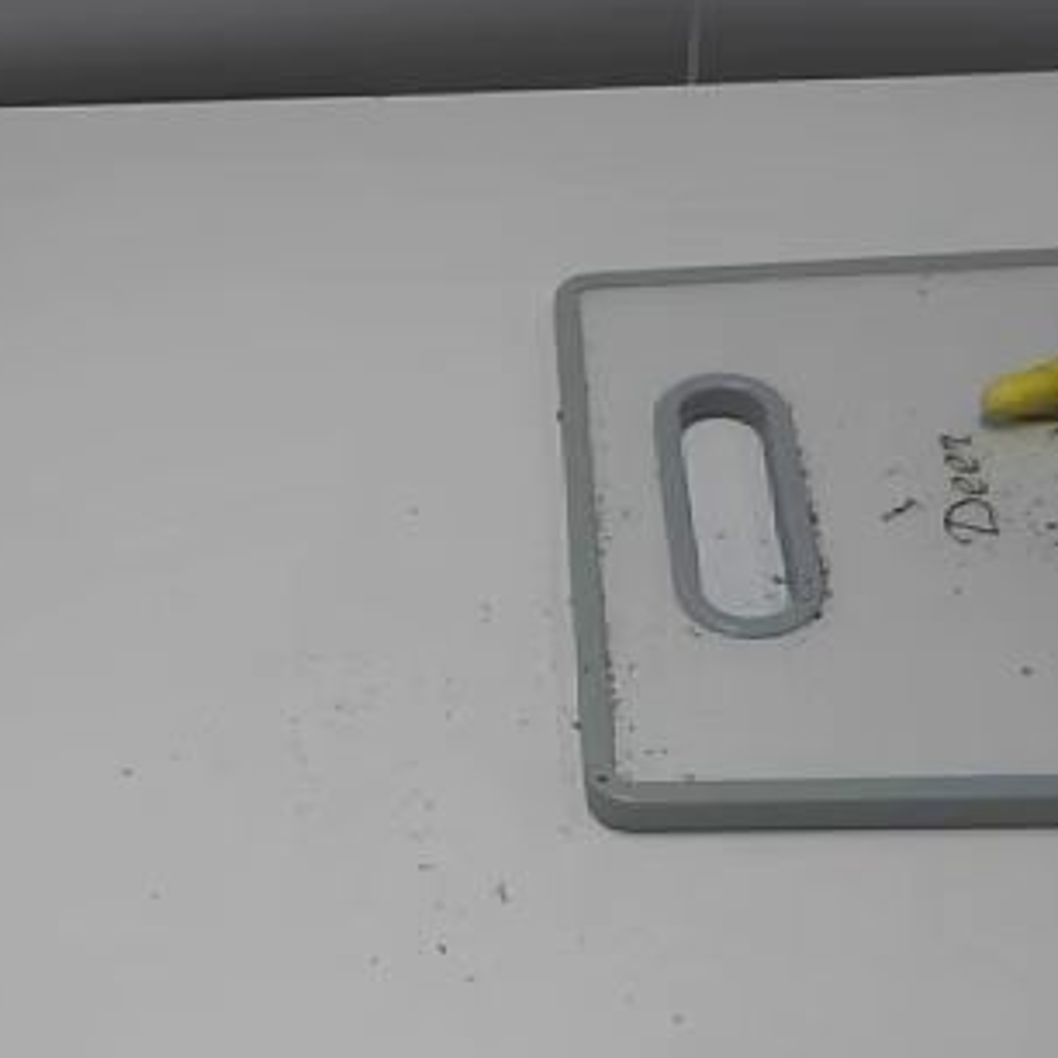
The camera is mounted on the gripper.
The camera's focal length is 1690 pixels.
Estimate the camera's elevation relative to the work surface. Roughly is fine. 34cm
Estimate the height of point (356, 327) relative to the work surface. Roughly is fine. 0cm
